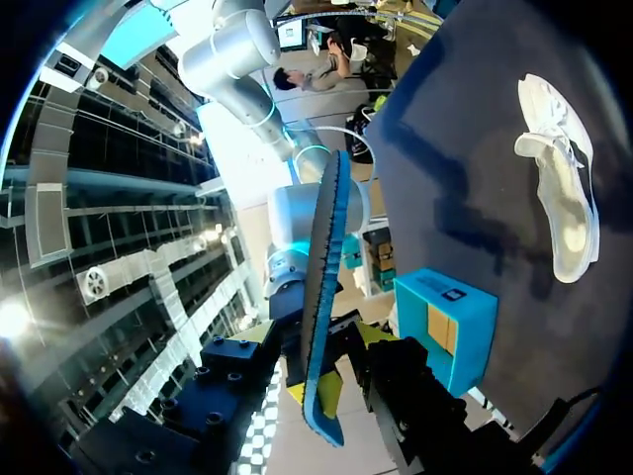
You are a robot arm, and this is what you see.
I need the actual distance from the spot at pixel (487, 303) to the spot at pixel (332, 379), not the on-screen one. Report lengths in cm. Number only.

42.1

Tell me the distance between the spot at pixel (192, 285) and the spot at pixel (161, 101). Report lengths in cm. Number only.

491.1

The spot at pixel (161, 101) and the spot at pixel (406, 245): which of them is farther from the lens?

spot at pixel (161, 101)

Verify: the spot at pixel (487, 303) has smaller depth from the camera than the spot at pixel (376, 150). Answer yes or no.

Yes.

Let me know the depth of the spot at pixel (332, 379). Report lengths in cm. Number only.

15.5

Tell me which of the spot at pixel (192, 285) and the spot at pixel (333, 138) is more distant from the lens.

spot at pixel (192, 285)

